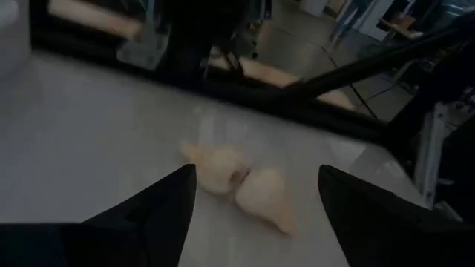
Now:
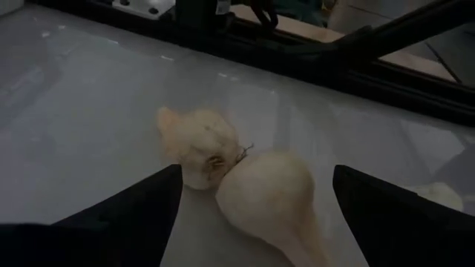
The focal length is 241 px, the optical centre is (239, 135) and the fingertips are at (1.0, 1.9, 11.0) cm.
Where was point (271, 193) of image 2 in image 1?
[272, 191]
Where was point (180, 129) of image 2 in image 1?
[213, 160]
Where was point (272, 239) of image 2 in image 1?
[273, 216]
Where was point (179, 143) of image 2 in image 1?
[215, 167]
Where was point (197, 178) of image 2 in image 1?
[225, 188]
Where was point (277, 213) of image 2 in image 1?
[276, 201]
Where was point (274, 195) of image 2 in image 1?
[274, 192]
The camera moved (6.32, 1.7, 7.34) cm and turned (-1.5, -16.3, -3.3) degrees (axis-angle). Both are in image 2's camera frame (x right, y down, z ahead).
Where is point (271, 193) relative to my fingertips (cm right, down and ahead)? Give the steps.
In image 1: (272, 191)
Lens distortion: small
With the camera's turn undone = (272, 191) rotated by (1.5, 16.3, 3.3) degrees = (343, 193)
Shift in x = 343 − 271 = 72 px
Pixels from centre = 343 − 239 = 104 px
Depth = (focal length × move right − pixels from centre × move ahead) / shift = (241 × 6.32 − 104 × 7.34) / 72 = (1523.12 − 763.36) / 72 = 759.76 / 72 = 10.6 cm
Right of the camera = (x − centre x) × depth / focal length = (271 − 239) × 10.6 / 241 = 1.4 cm
Down from the camera = (y − centre y) × depth / focal length = (193 − 135) × 10.6 / 241 = 2.6 cm
Offset = (right, down, depth) − fingertips = (1.4, 2.6, 10.6) − (1.0, 1.9, 11.0) = (0.4, 0.7, -0.4) cm
Would the fingertips close on that exact spot? yes
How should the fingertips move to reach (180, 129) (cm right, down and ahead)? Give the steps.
In image 1: (213, 160)
Lens distortion: small
With the camera's turn undone = (213, 160) rotated by (1.5, 16.3, 3.3) degrees = (281, 154)
Shift in x = 281 − 180 = 101 px
Pixels from centre = 281 − 239 = 42 px
Depth = (focal length × move right − pixels from centre × move ahead) / shift = (241 × 6.32 − 42 × 7.34) / 101 = (1523.12 − 308.28) / 101 = 1214.84 / 101 = 12.0 cm
Right of the camera = (x − centre x) × depth / focal length = (180 − 239) × 12.0 / 241 = -2.9 cm
Down from the camera = (y − centre y) × depth / focal length = (129 − 135) × 12.0 / 241 = -0.3 cm
Offset = (right, down, depth) − fingertips = (-2.9, -0.3, 12.0) − (1.0, 1.9, 11.0) = (-3.9, -2.2, 1.0) cm
Would the fingertips close on that exact spot? no
